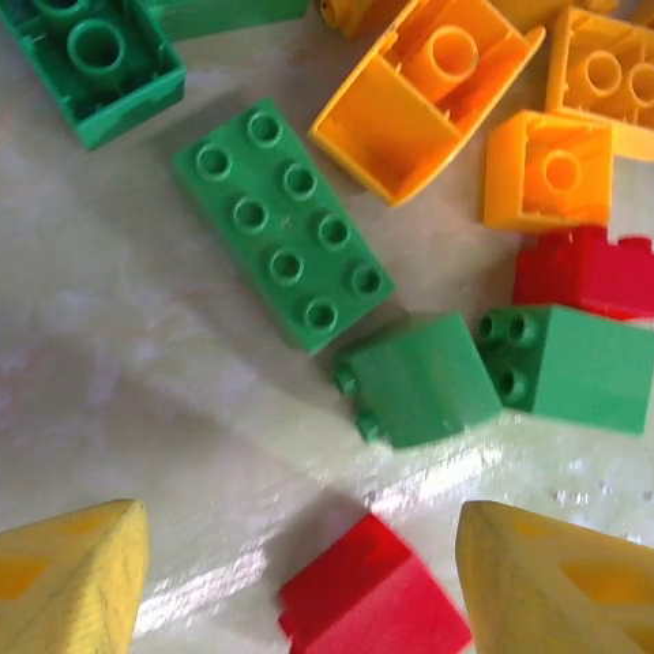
Seen from the camera, the square green lego at column 560, row 361 lies at a depth of 0.147m.
To center the red lego at column 617, row 279 on the tool axis, the gripper moves 0.090m right and 0.010m up.
The red lego at column 617, row 279 lies ahead of the gripper tips, along the gripper axis, by 0.073m.
To line up with the square green lego at column 560, row 361, the gripper must shift right.
